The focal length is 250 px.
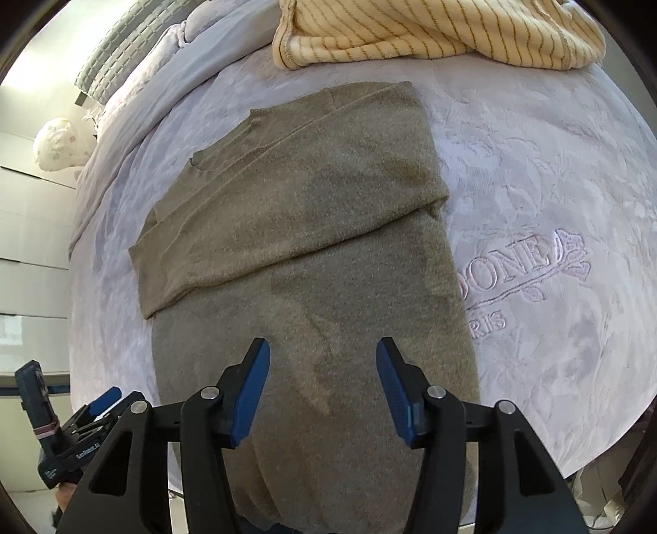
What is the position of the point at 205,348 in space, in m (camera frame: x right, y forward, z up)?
(-0.141, 0.276, -0.083)

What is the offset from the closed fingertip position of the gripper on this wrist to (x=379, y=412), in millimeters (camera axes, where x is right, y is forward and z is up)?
(43, 44, -67)

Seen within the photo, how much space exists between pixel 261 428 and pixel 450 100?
1.276ft

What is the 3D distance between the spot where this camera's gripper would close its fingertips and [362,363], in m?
0.074

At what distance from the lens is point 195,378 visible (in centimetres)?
27.8

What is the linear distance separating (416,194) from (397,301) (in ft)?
0.298

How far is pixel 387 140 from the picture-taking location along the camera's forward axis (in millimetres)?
210

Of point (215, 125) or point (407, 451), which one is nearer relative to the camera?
point (407, 451)

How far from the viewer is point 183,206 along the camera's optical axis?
329 mm

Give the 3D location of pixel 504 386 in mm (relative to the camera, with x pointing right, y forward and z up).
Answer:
(136, 140, -80)

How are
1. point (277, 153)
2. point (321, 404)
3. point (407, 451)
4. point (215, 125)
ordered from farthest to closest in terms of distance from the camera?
point (215, 125) > point (277, 153) > point (321, 404) > point (407, 451)

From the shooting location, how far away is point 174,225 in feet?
1.093

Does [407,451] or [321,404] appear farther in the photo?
[321,404]

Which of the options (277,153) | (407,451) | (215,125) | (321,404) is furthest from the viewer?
(215,125)

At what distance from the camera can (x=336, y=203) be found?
225 millimetres

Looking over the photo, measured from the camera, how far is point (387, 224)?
0.207m

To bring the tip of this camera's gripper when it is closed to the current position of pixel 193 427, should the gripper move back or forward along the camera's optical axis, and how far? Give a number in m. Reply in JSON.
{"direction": "back", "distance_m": 0.071}

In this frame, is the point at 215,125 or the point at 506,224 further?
the point at 215,125

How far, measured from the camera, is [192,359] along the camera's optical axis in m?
0.285

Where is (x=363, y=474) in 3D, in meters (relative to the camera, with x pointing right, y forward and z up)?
(0.034, 0.161, -0.160)

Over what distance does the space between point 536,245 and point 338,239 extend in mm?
177

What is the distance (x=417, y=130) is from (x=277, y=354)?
252 mm

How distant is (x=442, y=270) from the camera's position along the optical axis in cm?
18.1

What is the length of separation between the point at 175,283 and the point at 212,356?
0.124 meters

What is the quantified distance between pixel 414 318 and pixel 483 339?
57 mm

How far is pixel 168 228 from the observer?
339 mm

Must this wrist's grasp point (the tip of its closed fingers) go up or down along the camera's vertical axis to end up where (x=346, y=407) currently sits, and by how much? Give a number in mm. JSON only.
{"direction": "down", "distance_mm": 67}
